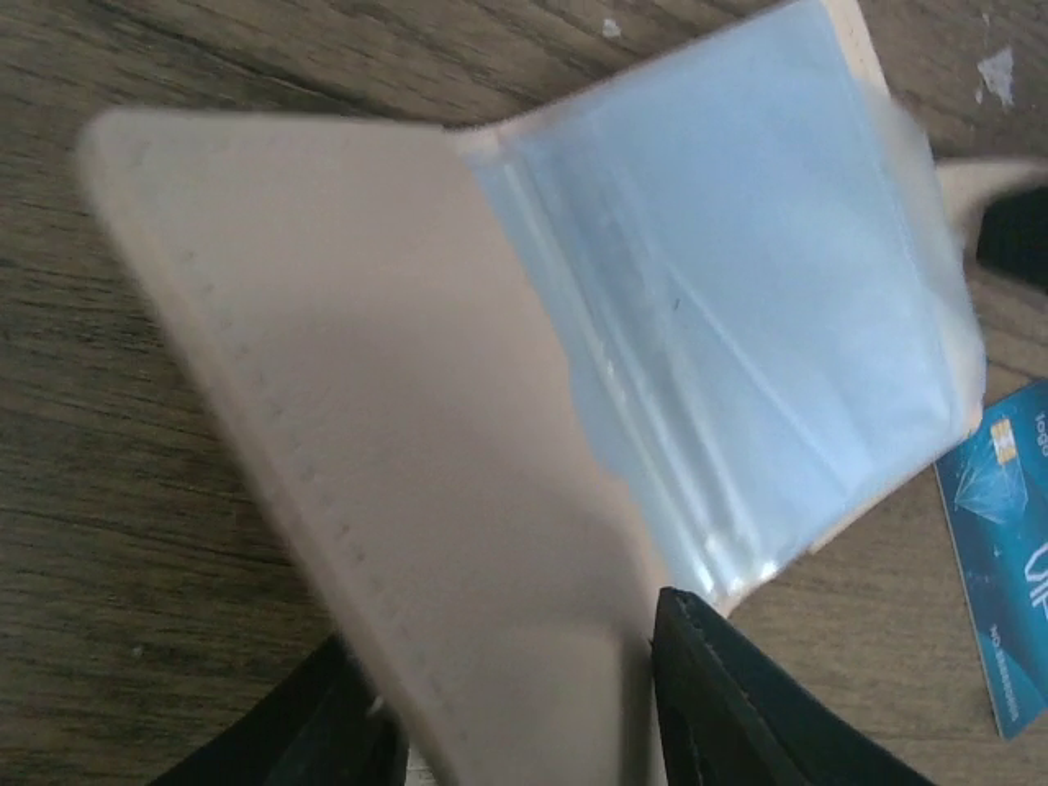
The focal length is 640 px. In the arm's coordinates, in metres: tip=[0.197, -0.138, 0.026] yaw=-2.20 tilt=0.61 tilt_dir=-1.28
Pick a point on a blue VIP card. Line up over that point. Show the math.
Blue VIP card: at (994, 474)
Where the gripper would land: (534, 632)
Error right in the image ~ 0.141 m
Error up in the image ~ 0.016 m
Image right, in the arm's axes = (cos(yaw), sin(yaw)) = (cos(-2.20), sin(-2.20)) = (-0.589, -0.808)
Image up, in the arm's axes = (-sin(yaw), cos(yaw)) = (0.808, -0.589)
Move = error right * image right + error up * image up = 0.141 * (-0.589, -0.808) + 0.016 * (0.808, -0.589) = (-0.070, -0.123) m
Target = tip + move = (0.197, -0.138) + (-0.070, -0.123) = (0.127, -0.261) m
Length of the move = sqrt((-0.070)**2 + (-0.123)**2) = 0.142 m
Already lined up (within 0.02 m)? 0.142 >= 0.02, so no
